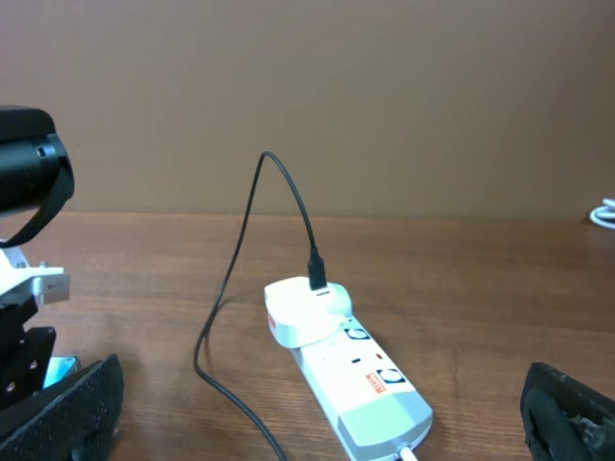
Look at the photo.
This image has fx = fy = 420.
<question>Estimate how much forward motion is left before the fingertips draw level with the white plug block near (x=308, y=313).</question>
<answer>0.206 meters</answer>
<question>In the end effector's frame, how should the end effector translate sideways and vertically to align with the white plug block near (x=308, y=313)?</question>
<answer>0.013 meters left, 0.130 meters down</answer>
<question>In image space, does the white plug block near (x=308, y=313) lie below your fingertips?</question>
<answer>no</answer>
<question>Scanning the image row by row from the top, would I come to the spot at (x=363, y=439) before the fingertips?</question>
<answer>no</answer>
